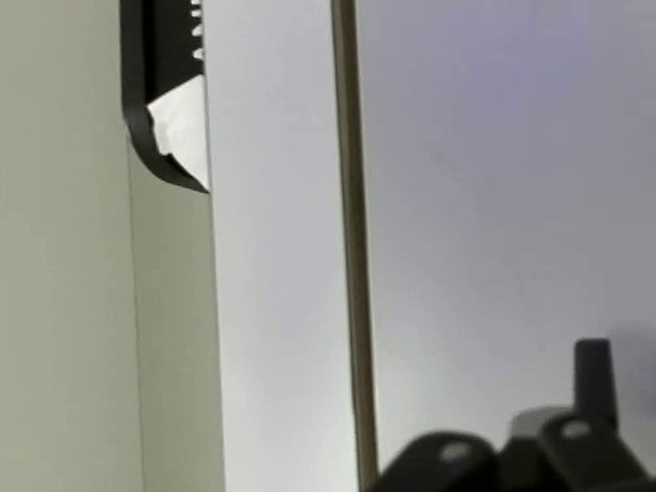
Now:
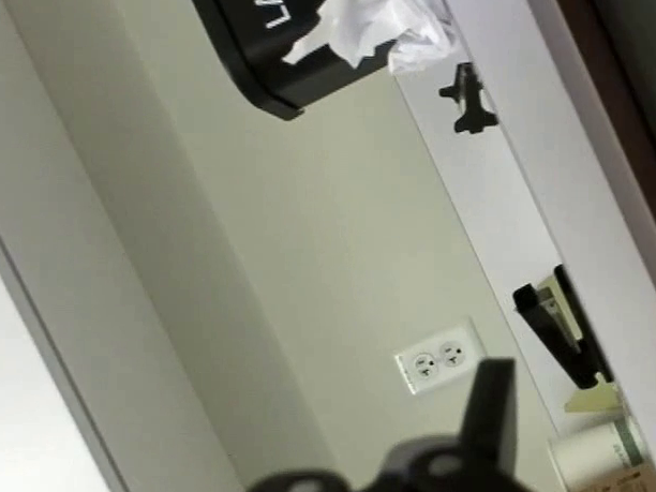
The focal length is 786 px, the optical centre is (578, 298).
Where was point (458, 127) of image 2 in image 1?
hidden
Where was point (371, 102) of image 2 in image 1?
hidden
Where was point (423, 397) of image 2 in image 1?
out of view
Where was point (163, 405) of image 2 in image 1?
[70, 446]
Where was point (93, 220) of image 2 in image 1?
[99, 215]
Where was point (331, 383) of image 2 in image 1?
hidden
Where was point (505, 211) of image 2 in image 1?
hidden
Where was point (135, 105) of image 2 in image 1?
hidden
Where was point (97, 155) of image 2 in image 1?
hidden
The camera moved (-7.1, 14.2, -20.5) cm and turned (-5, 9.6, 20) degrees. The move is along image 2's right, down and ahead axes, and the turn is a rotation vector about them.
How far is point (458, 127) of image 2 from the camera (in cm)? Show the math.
In image 1: hidden, so can't triangulate
Depth ≈ 64.6 cm
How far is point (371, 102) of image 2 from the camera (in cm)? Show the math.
In image 1: hidden, so can't triangulate
Depth ≈ 102.1 cm
